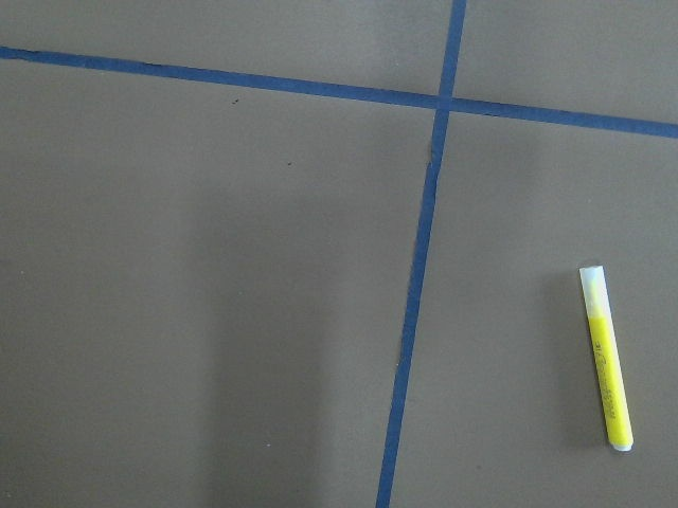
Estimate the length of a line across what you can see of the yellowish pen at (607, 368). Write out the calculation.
Actual size ≈ 13.4 cm
Edge pixels: (590, 266), (622, 450)
Size in pixels = √((622 − 590)² + (450 − 266)²) = 187 px
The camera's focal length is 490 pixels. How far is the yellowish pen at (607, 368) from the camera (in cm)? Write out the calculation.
Depth = focal length × actual size / size in pixels = 490 × 13.4 / 187 = 35.1 cm
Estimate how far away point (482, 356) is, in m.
0.366
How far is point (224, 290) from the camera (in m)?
0.382
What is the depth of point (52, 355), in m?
0.392
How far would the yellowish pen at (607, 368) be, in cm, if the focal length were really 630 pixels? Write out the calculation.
Depth = focal length × actual size / size in pixels = 630 × 13.4 / 187 = 45.1 cm
